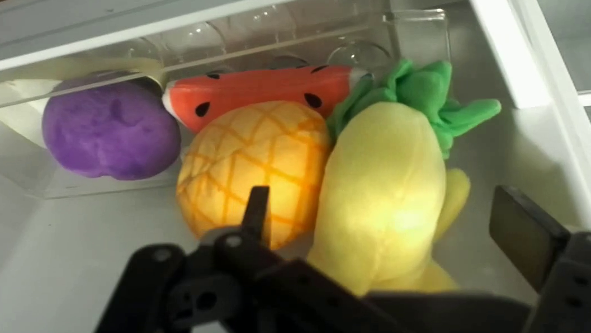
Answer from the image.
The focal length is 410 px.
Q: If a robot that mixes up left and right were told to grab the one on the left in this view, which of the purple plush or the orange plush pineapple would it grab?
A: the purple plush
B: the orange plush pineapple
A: B
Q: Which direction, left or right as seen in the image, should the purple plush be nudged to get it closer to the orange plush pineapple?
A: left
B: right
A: B
